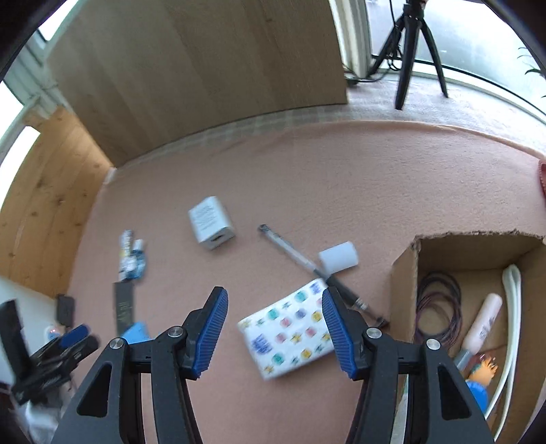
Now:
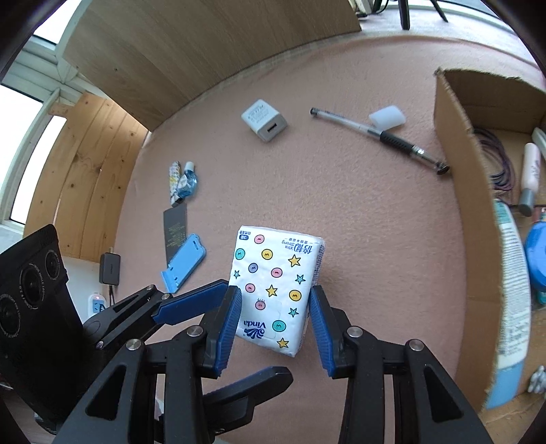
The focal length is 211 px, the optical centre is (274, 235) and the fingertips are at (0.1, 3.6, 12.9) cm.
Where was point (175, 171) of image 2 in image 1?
[126, 243]
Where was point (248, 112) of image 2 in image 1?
[196, 210]
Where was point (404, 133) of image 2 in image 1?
[354, 276]
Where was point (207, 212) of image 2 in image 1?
[152, 305]
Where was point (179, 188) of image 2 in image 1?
[127, 270]
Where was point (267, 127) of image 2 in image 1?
[211, 238]
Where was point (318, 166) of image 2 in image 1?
[255, 297]
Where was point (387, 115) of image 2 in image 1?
[339, 257]
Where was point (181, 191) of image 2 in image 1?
[128, 273]
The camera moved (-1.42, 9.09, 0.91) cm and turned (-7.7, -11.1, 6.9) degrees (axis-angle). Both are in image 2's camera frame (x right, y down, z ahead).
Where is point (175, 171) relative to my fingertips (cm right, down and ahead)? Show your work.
Same point in image 1: (126, 243)
Lens distortion: too large to triangulate
Depth by eye ≈ 27.8 cm
Right of the camera ≈ -14.7 cm
Down from the camera ≈ -9.5 cm
Offset = (right, down, depth) − fingertips = (-14.7, -9.5, 27.8) − (0.1, 3.6, 12.9) = (-14.8, -13.1, 14.9) cm
Between the fingers? no
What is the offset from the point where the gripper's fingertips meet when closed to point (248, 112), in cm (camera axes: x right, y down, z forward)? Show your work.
Same point in image 1: (196, 210)
Lens distortion: too large to triangulate
Depth by eye ≈ 20.7 cm
Right of the camera ≈ -2.9 cm
Down from the camera ≈ -13.9 cm
Offset = (right, down, depth) − fingertips = (-2.9, -13.9, 20.7) − (0.1, 3.6, 12.9) = (-3.0, -17.5, 7.8) cm
Between the fingers? no
